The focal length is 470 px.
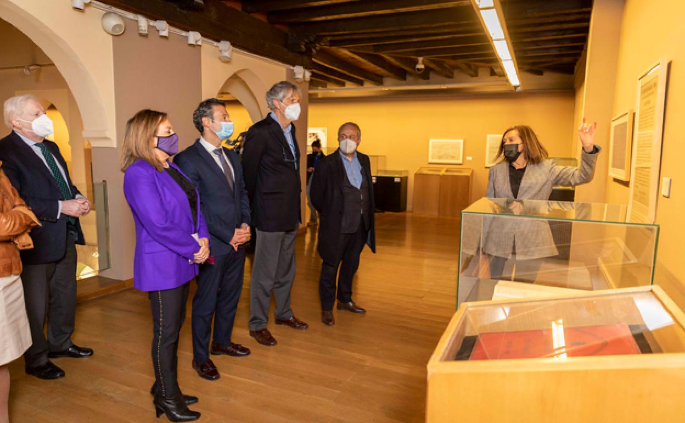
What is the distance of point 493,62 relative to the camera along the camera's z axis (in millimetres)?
9523

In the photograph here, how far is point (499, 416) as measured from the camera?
1073 mm

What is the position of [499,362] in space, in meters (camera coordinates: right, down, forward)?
(0.36, 0.35, 1.07)

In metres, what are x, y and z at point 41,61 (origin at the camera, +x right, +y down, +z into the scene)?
(-4.81, -2.40, 7.47)

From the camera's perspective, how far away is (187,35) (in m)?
5.61

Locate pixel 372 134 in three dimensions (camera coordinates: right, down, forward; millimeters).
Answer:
(847, -2184, 13227)

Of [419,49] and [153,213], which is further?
[419,49]

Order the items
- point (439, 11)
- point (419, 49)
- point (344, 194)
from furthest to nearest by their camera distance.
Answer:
point (419, 49)
point (439, 11)
point (344, 194)

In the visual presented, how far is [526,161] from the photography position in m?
3.24

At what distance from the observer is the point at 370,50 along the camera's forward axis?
8281 millimetres

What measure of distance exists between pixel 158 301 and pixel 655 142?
10.3ft

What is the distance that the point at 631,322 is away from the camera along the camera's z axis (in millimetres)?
1326

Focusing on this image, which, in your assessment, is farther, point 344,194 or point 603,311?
point 344,194

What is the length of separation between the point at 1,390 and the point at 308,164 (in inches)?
290

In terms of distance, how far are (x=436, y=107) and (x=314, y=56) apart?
4551mm

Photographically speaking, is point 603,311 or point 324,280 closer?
point 603,311

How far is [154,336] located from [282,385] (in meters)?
0.94

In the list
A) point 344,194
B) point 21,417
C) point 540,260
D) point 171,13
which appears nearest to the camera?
point 540,260

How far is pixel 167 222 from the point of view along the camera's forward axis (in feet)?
7.59

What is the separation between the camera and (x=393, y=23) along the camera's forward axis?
6.70 metres

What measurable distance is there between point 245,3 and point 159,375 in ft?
17.7

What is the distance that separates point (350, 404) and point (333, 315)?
1556mm

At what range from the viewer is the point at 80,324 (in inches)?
155
